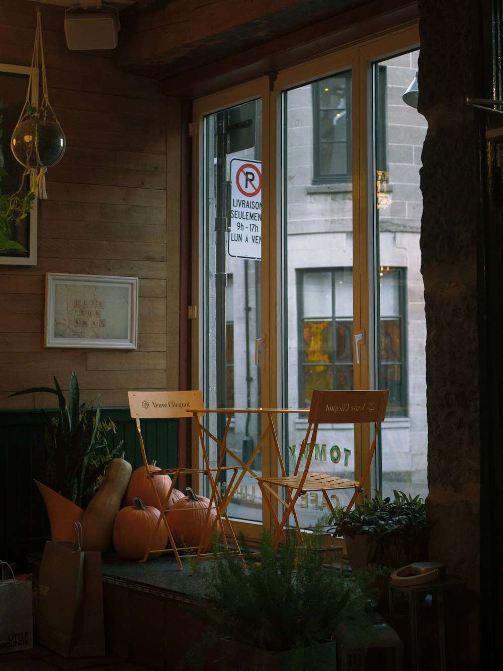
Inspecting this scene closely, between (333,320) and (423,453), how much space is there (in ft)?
2.98

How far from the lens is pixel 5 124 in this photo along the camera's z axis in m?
5.12

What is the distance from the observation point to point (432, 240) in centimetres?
341

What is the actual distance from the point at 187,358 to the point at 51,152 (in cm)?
201

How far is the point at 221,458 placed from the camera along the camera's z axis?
4254 millimetres

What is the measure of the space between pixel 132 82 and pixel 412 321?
2.54m

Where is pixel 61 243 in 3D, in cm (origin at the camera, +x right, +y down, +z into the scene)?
(-117, -56, 520)

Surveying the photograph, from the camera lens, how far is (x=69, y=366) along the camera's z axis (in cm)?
516

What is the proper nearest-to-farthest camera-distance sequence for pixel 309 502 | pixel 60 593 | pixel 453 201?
pixel 453 201
pixel 60 593
pixel 309 502

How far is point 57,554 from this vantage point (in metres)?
3.99

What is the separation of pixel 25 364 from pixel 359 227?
2.12 metres

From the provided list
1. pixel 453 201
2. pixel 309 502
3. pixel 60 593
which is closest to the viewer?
pixel 453 201

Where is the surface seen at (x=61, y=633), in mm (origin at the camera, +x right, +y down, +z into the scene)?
(-870, 1364, 3891)

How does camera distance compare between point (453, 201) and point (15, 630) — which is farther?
point (15, 630)

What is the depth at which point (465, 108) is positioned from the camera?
3309mm

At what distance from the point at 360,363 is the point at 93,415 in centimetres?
158

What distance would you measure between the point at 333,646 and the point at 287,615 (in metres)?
0.21

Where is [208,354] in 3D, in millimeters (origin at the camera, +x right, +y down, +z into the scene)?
(-280, 121, 5535)

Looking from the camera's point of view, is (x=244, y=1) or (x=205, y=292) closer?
(x=244, y=1)

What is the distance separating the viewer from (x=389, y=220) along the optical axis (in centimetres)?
438

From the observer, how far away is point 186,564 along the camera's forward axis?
438cm

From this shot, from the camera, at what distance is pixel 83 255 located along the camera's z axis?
5.27m

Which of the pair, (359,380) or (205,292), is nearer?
(359,380)
